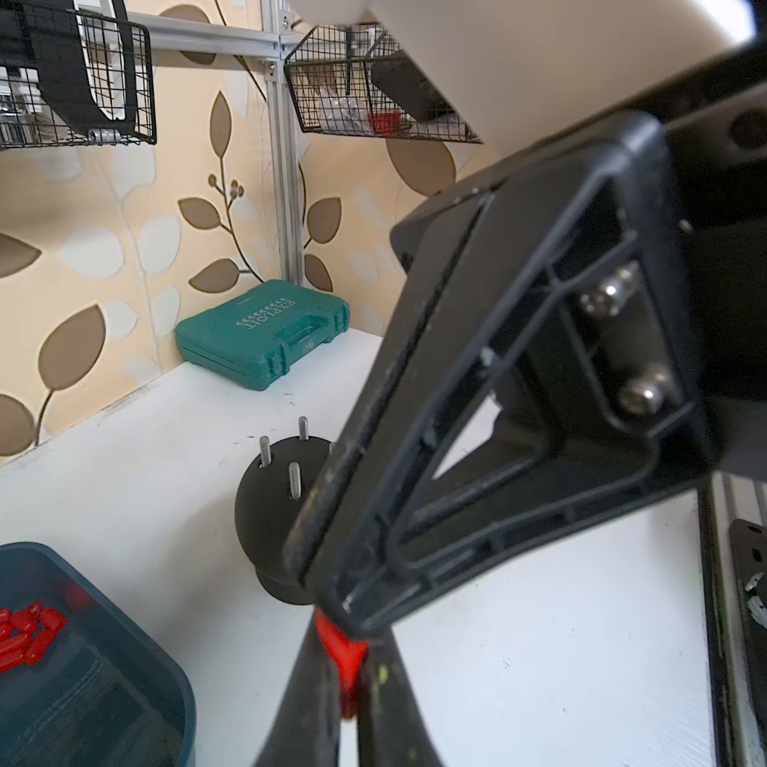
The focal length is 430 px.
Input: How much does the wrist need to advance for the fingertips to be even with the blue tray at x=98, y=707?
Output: 11.3 centimetres
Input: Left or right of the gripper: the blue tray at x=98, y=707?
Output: Left
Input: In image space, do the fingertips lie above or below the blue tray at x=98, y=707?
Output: Above
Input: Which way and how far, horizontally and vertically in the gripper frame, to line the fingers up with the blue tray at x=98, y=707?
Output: Left by 18.3 centimetres, then down by 24.7 centimetres
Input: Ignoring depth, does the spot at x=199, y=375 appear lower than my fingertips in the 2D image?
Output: No
